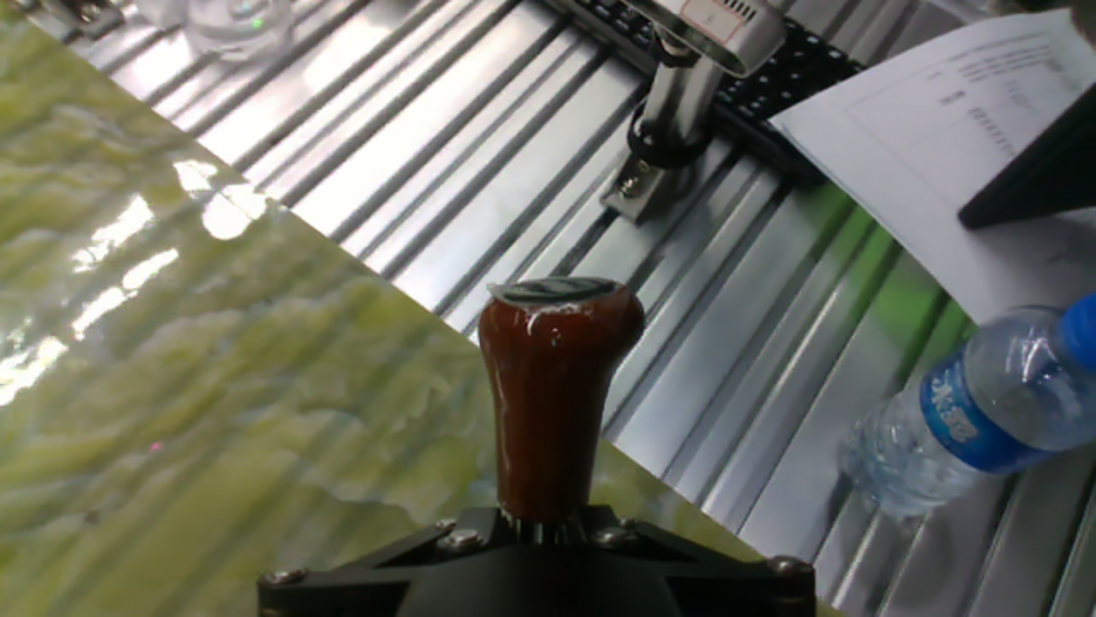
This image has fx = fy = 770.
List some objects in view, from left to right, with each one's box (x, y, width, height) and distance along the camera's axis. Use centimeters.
1. green marbled board: [0, 5, 755, 612], 41.3 cm
2. metal stand: [601, 29, 123, 192], 46.1 cm
3. white paper sheet: [772, 10, 324, 312], 48.9 cm
4. clear plastic water bottle: [841, 293, 255, 225], 30.6 cm

